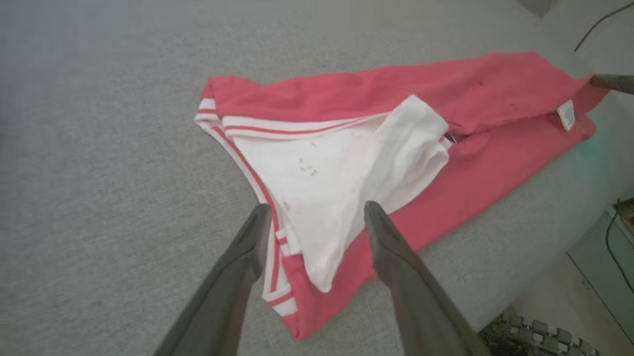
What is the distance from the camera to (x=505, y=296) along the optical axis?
0.204 meters

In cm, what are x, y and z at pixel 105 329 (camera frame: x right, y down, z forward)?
(-11.0, 7.4, 12.0)

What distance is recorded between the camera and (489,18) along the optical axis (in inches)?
14.40

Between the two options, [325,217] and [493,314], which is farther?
[493,314]

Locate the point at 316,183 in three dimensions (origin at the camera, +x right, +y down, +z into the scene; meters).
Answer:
(0.000, -0.003, 0.151)

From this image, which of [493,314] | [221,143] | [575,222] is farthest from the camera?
[575,222]

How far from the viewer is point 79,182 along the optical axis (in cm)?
14.1

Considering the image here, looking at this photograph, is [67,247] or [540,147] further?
[540,147]

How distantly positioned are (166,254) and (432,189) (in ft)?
0.628

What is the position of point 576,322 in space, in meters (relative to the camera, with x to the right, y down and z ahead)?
(0.712, 0.366, 0.613)

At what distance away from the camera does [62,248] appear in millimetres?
127

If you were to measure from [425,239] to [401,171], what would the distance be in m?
0.057

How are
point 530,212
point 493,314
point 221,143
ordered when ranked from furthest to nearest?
point 530,212
point 493,314
point 221,143

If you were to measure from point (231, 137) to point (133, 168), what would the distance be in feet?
0.214

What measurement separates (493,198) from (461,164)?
0.133ft

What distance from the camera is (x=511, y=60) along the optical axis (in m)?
0.292

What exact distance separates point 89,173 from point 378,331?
0.692 ft

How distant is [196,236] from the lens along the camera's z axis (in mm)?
146

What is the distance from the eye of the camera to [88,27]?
7.55 inches

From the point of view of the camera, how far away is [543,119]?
0.268 meters

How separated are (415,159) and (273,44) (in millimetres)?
168

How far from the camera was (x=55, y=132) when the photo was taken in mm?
149

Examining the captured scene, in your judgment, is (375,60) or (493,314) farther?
(375,60)
